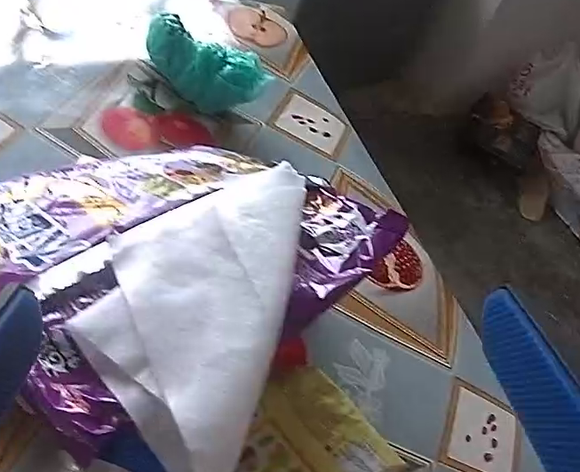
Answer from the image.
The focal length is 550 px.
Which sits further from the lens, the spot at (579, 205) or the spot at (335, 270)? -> the spot at (579, 205)
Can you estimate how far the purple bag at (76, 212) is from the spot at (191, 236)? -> around 64 mm
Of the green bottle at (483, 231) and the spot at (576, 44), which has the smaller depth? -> no green bottle in this image
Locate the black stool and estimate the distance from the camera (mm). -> no black stool in this image
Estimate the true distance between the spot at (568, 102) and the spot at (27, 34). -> around 1541 mm
